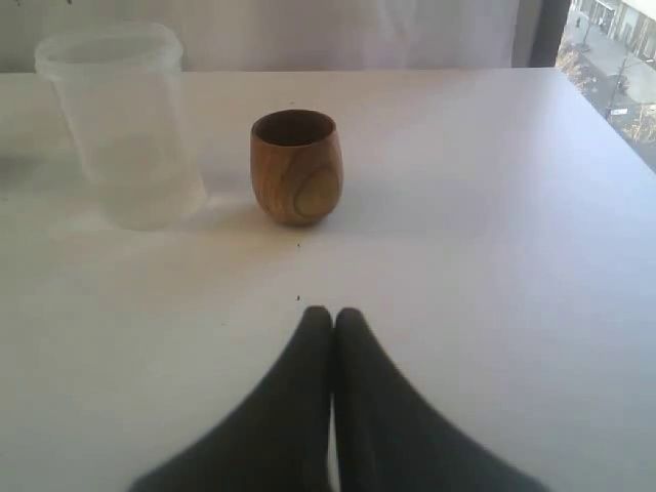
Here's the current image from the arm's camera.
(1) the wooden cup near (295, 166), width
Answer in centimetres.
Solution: That'd be about 8.0 centimetres.
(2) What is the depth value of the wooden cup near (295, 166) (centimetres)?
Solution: It's 41.2 centimetres away.
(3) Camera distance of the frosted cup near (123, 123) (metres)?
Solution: Its depth is about 0.396 metres.
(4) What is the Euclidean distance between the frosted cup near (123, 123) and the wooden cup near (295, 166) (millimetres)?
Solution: That's roughly 138 millimetres.
